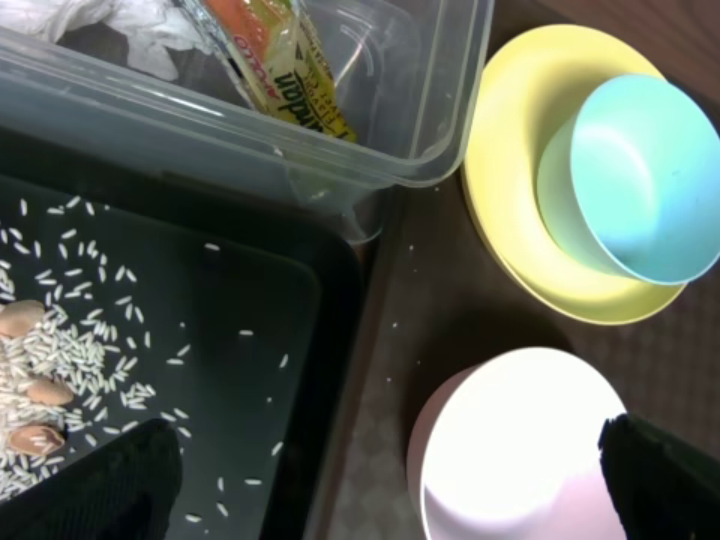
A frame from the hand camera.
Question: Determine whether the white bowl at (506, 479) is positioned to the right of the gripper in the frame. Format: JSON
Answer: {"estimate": true}

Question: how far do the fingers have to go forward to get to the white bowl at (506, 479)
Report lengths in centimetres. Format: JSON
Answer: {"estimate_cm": 11.7}

